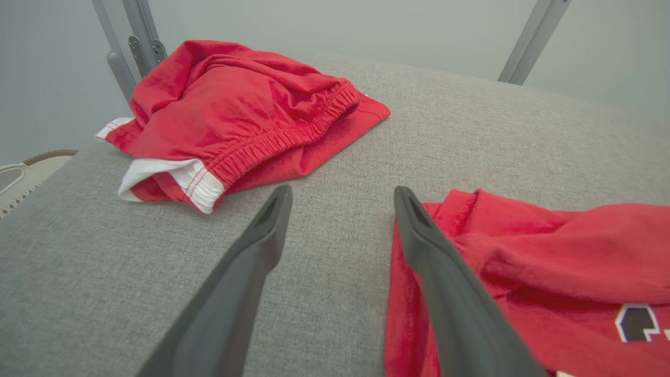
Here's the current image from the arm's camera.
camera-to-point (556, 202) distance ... 0.196 metres.
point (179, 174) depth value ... 0.153 metres.
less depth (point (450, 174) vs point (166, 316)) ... Point (166, 316).
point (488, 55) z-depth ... 0.629 metres.
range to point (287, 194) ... 0.097 metres.
